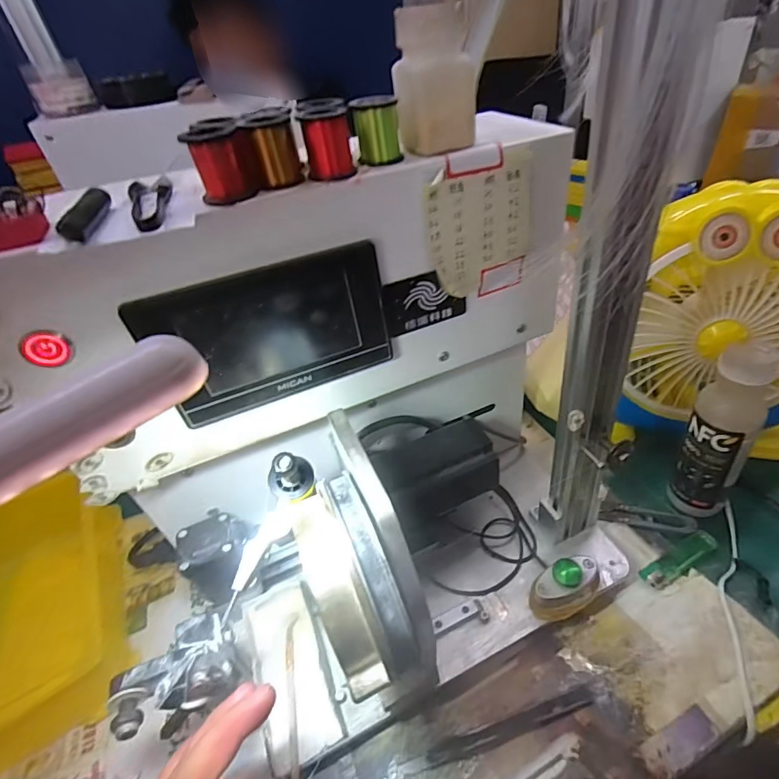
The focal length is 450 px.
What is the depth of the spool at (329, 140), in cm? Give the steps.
Edge pixels: (319, 99), (332, 181)
True size across the line of sight: about 4.4 cm
Size in pixels = sqrt((332 - 319)^2 + (181 - 99)^2) = 83 px
Distance = focal length * true size / size in pixels = 450 * 4.4 / 83 = 23.9 cm
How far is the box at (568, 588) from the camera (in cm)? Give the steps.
Edge pixels: (530, 588), (599, 588)
True size across the line of sight: about 5.7 cm
Size in pixels = 599 - 530 = 69 px
Distance = focal length * true size / size in pixels = 450 * 5.7 / 69 = 37.2 cm
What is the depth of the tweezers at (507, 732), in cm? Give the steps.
Edge pixels: (423, 761), (594, 693)
True size across the line of sight: about 13.5 cm
Size in pixels = sqrt((594 - 423)^2 + (761 - 693)^2) = 184 px
Distance = focal length * true size / size in pixels = 450 * 13.5 / 184 = 33.0 cm
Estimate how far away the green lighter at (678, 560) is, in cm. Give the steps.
Edge pixels: (647, 584), (710, 534)
True size across the line of sight: about 7.2 cm
Size in pixels = sqrt((710 - 647)^2 + (584 - 534)^2) = 80 px
Distance = focal length * true size / size in pixels = 450 * 7.2 / 80 = 40.5 cm
